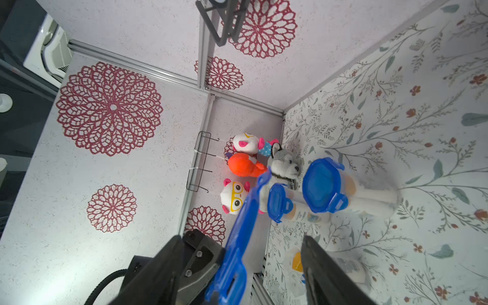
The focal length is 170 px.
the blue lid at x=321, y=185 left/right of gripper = Right.
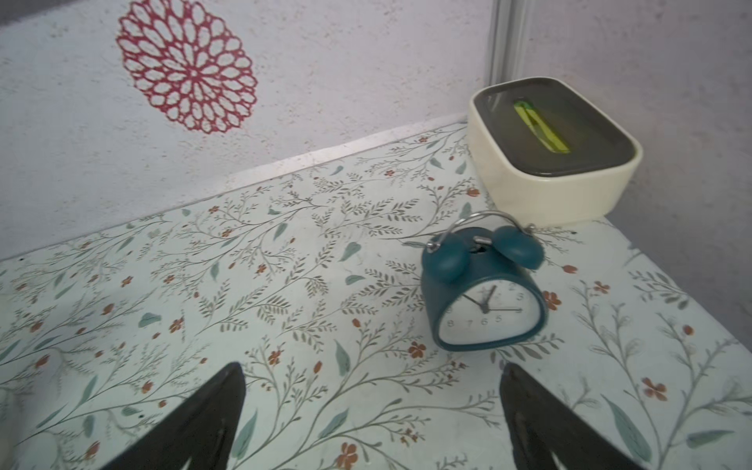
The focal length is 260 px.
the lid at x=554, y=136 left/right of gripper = Right.
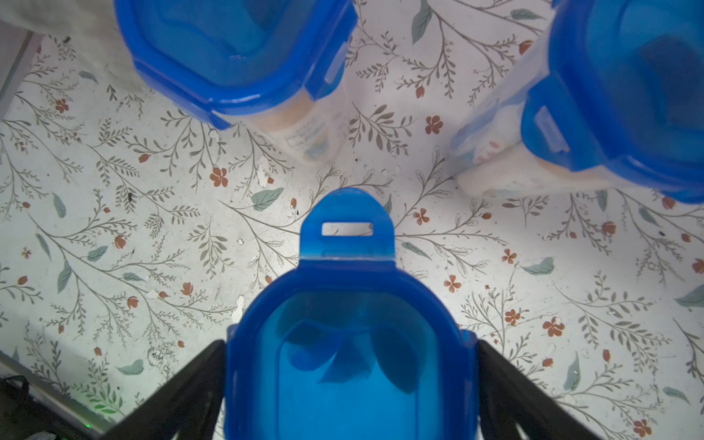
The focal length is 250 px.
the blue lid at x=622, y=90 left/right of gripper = Right.
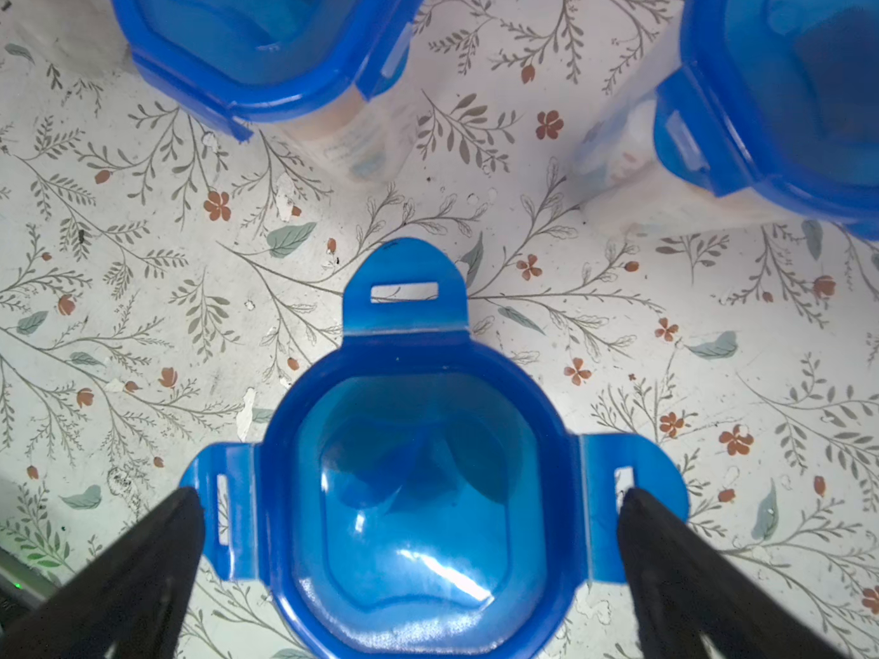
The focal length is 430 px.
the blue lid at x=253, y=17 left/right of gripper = Left.
